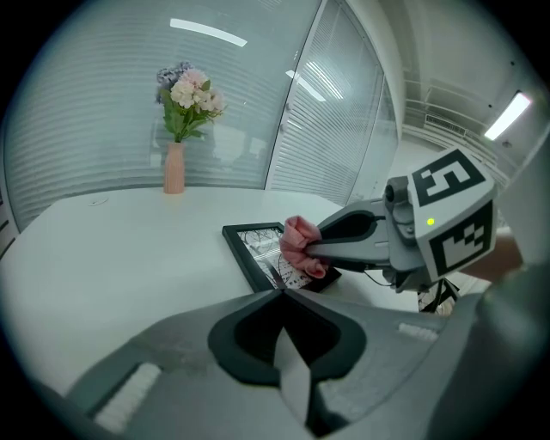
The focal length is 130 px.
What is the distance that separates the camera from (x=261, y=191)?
52.5 cm

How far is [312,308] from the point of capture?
0.237ft

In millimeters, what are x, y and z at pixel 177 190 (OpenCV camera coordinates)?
(-258, -81, 286)

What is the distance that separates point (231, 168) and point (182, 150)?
0.656 feet

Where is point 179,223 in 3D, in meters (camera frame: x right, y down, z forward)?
(-0.163, 0.004, 0.189)

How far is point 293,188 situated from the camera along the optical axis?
68.6 centimetres

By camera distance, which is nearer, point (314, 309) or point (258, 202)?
point (314, 309)

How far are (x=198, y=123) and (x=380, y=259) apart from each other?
1.240ft

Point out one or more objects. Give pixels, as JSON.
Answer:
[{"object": "small green light", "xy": [430, 222]}]

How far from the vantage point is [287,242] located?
158 millimetres

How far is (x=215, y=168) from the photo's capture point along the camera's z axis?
1.338 feet

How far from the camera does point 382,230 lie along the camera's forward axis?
0.104 m

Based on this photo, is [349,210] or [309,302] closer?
[309,302]

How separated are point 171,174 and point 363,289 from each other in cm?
46.3

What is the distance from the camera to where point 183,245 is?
0.501 ft

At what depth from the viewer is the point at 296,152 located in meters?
0.581

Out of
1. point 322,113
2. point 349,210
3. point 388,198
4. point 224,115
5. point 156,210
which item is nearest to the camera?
point 388,198

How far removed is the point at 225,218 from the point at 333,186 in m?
0.917
